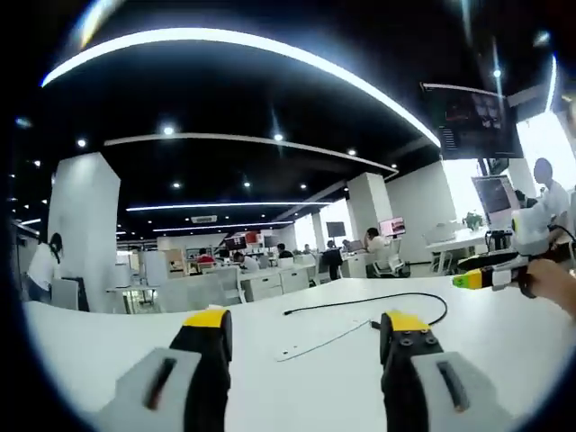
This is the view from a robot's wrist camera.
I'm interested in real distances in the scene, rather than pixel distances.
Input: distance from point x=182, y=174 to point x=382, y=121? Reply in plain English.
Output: The actual distance between point x=182, y=174 and point x=382, y=121 is close to 3.95 m.
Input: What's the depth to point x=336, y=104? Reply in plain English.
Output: Point x=336, y=104 lies at roughly 2.30 m from the camera.
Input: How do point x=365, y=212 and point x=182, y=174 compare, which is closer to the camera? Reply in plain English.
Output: Of point x=365, y=212 and point x=182, y=174, the camera is closer to point x=182, y=174.
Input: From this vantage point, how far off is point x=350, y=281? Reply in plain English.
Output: The estimated depth of point x=350, y=281 from the camera is 1.08 m.
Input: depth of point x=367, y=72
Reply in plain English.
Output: The distance between the lens and point x=367, y=72 is 1.64 m.
